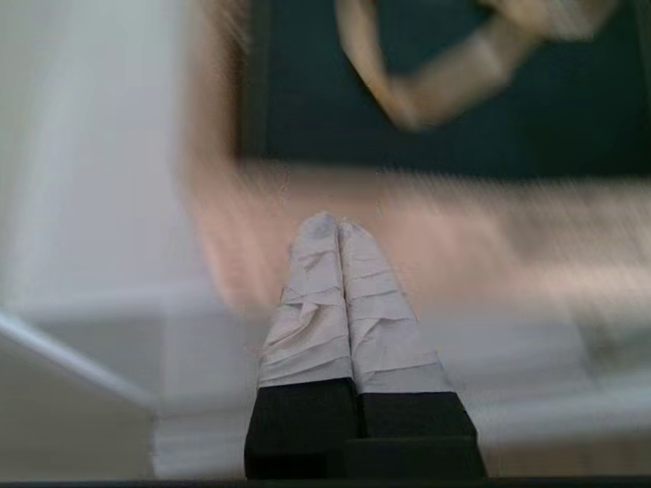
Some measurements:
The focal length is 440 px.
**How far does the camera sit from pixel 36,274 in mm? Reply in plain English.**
311 mm from the camera.

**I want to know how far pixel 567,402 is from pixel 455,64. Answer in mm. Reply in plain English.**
Best guess: 633 mm.

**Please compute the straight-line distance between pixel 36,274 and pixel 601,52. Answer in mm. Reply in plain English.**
Looks like 481 mm.

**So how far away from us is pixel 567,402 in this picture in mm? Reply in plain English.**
The depth is 757 mm.

